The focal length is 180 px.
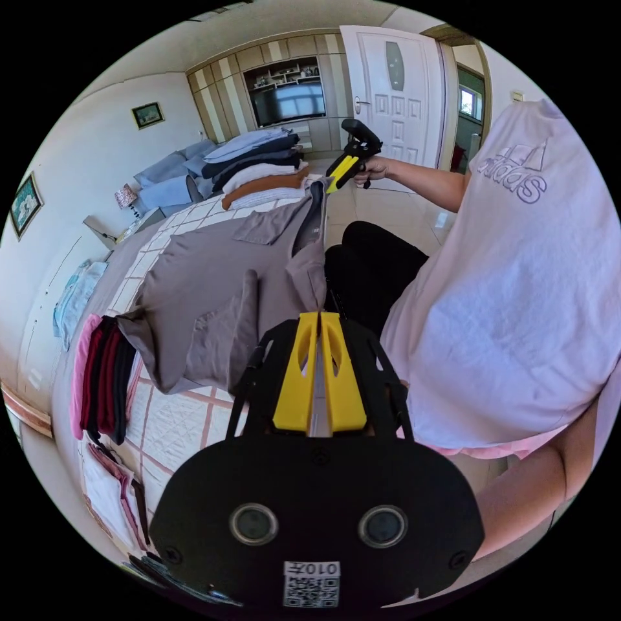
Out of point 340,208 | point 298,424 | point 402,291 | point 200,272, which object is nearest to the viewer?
point 298,424

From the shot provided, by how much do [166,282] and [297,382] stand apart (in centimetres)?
72.3

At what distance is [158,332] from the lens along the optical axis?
418 millimetres

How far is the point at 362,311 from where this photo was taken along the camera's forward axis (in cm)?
43.6

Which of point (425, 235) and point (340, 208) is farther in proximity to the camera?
point (340, 208)

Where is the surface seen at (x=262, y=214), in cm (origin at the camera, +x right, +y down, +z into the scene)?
(-18.9, -38.9, 60.7)

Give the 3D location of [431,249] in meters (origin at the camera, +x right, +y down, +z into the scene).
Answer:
(0.968, -0.552, 1.224)

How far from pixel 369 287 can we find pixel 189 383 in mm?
483

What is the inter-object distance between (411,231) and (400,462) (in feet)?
5.787

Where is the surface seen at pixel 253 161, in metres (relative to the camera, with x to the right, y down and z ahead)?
(-0.224, -0.592, 0.514)

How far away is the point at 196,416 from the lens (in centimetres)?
29.3

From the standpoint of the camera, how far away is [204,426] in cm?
28.2

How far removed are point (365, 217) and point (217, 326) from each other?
168.1 cm

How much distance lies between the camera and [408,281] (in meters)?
0.428

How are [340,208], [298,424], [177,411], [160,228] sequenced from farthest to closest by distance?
[340,208] > [160,228] > [177,411] > [298,424]

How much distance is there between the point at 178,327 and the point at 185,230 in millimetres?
625

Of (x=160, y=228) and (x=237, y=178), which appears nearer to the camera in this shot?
(x=237, y=178)

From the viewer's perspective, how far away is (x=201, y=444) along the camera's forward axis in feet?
0.862

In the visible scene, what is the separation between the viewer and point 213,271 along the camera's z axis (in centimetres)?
49.9

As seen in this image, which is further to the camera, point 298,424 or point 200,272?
point 200,272

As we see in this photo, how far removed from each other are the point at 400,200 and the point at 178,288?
7.288 feet

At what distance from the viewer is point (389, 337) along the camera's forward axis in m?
0.342

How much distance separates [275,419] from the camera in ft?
0.205
